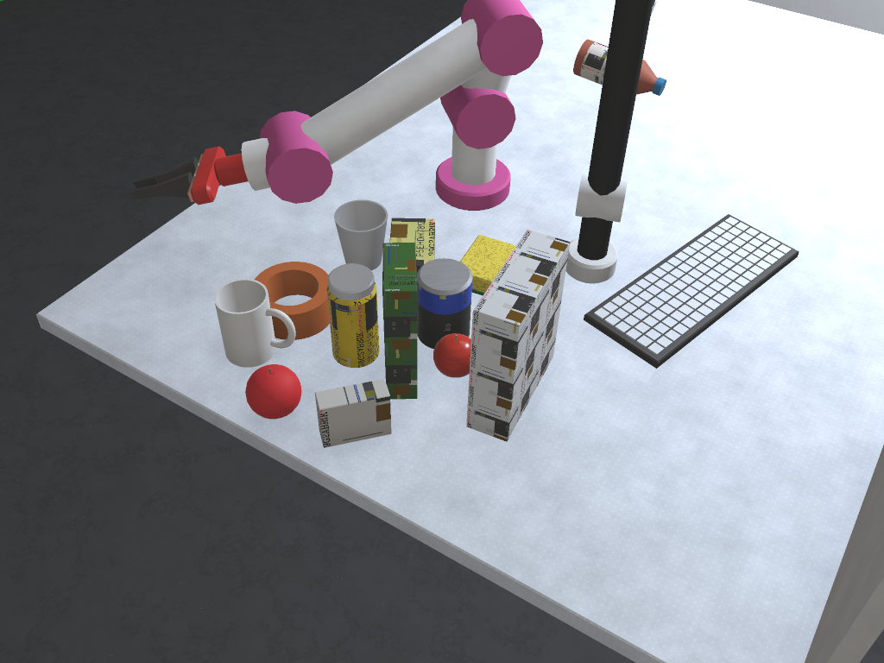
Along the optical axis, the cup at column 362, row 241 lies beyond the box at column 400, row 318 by 0.23 metres.
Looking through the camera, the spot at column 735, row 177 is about 1.57 metres away.
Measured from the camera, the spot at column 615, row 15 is 1.12 metres away.
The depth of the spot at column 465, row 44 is 1.31 metres.
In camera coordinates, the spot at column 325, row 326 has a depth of 1.28 metres.
